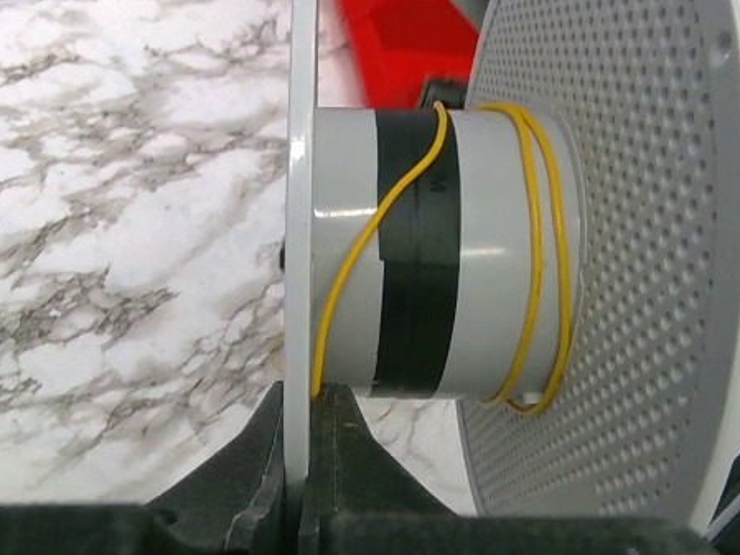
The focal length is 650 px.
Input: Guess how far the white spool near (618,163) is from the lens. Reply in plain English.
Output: I'd say 13.2cm.
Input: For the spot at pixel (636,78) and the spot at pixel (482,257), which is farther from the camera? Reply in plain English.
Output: It would be the spot at pixel (482,257).
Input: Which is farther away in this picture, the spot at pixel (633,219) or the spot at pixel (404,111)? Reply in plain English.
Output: The spot at pixel (404,111), it's more distant.
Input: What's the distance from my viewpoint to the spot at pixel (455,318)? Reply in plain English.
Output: Close to 15.0cm.
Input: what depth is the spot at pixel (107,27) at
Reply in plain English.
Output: 62.0cm, roughly.
